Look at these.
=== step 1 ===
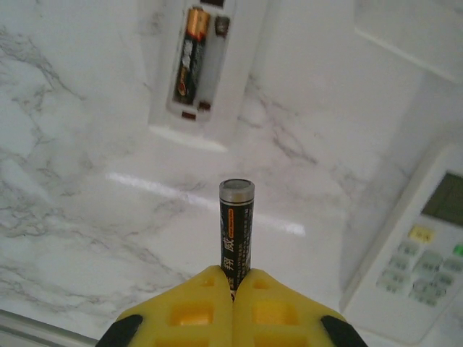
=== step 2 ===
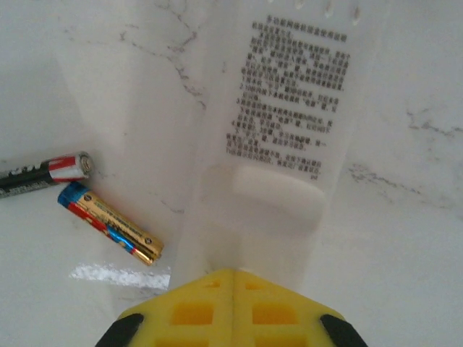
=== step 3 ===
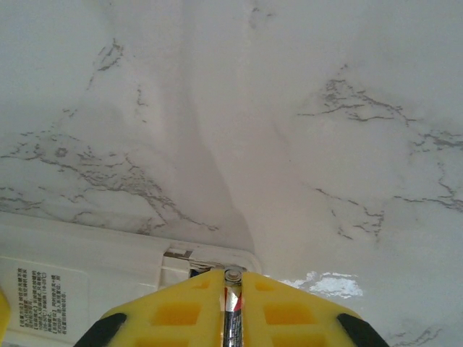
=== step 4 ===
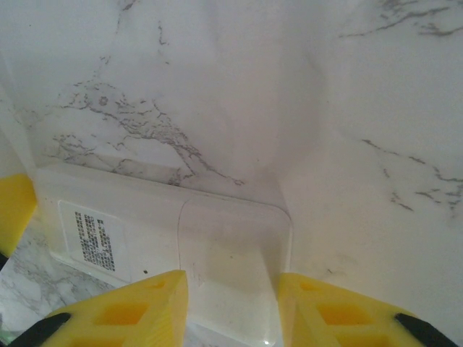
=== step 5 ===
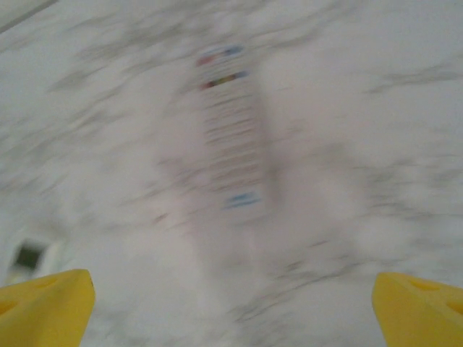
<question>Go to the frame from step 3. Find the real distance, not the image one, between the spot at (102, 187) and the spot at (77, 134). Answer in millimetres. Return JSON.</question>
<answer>{"value_mm": 23}</answer>
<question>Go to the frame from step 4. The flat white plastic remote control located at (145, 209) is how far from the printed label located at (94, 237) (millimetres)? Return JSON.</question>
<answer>{"value_mm": 35}</answer>
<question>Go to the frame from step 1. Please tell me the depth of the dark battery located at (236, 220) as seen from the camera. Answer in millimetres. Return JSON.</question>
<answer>{"value_mm": 80}</answer>
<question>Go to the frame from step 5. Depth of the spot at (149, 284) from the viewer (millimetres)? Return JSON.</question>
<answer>{"value_mm": 257}</answer>
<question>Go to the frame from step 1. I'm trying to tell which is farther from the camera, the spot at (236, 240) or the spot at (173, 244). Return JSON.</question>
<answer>{"value": "spot at (173, 244)"}</answer>
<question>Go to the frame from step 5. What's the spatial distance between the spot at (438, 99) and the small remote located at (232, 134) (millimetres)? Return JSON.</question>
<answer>{"value_mm": 168}</answer>
